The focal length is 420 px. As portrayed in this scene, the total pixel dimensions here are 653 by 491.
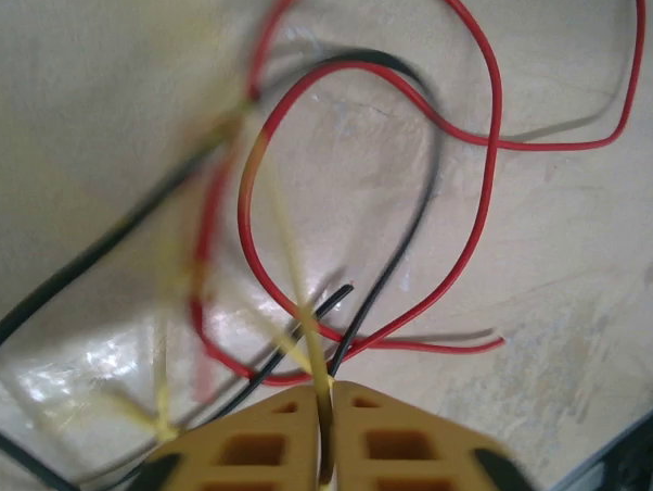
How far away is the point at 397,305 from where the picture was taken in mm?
164

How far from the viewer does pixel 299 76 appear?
0.400ft

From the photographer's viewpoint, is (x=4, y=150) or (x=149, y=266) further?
(x=149, y=266)

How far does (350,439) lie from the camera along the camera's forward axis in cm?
6.7

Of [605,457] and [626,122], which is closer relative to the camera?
[626,122]

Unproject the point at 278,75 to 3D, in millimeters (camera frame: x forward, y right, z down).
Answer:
(119, -14, -48)

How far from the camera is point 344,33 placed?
126mm

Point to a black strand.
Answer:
(410, 229)

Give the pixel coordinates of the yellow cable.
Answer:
(299, 309)

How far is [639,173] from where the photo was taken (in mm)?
234

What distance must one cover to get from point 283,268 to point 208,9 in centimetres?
7.5

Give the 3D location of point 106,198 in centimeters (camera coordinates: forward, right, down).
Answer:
(10.4, -5.5, -1.2)

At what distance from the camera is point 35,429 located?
0.108 m

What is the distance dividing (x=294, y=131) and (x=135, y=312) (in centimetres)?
6.8

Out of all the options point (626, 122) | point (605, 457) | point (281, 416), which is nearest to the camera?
point (281, 416)

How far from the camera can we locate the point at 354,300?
152 millimetres

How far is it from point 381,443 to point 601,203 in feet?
0.687

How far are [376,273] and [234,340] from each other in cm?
5.6

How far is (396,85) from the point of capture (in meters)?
0.138
